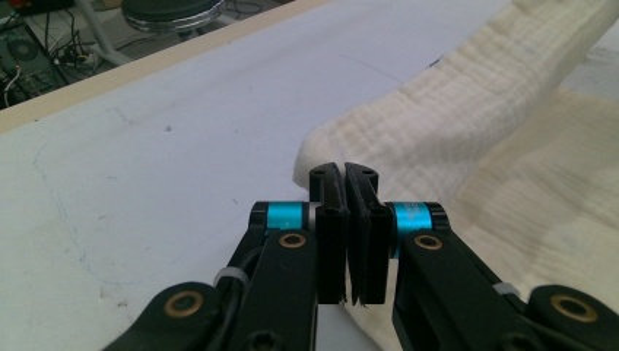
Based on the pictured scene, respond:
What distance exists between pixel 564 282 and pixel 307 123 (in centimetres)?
19.8

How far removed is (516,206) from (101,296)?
0.840 ft

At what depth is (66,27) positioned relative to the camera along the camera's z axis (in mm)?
1551

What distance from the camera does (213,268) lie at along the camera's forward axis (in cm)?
18.3

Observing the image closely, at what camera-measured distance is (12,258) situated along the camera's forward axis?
19.1 cm

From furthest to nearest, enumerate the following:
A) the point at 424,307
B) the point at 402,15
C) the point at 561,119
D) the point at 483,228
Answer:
the point at 402,15 > the point at 561,119 > the point at 483,228 > the point at 424,307

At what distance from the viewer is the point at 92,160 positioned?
0.244m

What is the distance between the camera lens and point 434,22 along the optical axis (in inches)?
15.37

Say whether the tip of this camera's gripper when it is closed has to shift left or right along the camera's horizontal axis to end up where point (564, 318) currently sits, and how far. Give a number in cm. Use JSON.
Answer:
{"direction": "right", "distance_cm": 3.2}

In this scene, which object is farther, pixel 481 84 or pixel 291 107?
pixel 291 107

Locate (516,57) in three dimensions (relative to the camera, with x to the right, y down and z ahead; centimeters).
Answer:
(11.7, -6.7, 17.9)

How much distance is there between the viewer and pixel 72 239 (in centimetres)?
19.8

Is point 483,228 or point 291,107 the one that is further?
point 291,107

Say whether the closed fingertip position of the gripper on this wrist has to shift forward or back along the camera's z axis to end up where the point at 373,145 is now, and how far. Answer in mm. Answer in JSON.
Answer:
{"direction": "forward", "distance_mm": 47}

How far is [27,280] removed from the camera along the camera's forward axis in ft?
0.594

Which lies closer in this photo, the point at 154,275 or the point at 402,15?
the point at 154,275

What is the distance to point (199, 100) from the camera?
0.292 metres

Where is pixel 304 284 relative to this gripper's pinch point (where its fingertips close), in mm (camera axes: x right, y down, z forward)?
(-11, 13, -55)

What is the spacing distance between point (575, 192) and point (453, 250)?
8.12 inches

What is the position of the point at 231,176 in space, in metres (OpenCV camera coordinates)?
(-0.057, 0.000, 0.229)

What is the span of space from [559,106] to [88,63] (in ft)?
5.958

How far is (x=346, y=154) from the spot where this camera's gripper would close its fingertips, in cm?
5.0

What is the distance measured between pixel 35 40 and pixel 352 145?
1625 mm

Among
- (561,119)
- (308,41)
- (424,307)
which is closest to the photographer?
(424,307)

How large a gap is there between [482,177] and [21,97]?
171.5 cm

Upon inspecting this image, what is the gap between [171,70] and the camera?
32.6cm

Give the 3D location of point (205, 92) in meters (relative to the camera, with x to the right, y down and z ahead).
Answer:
(-0.099, -0.078, 0.299)
